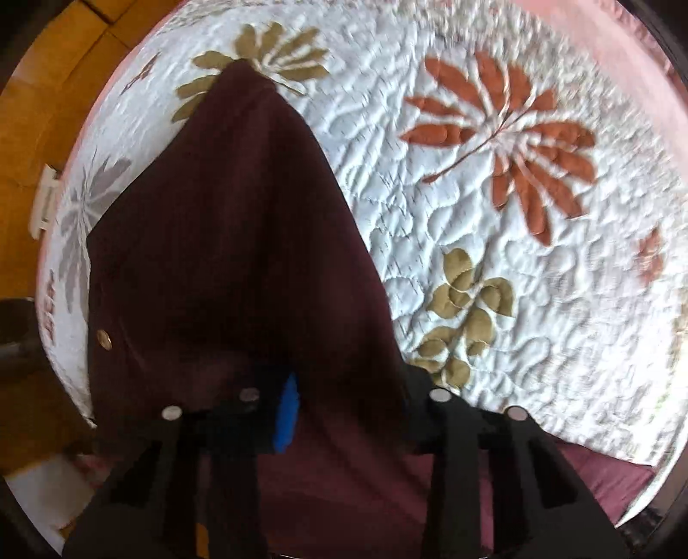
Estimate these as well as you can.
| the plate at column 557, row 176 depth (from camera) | Can't see any plate |
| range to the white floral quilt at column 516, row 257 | 13.8 cm |
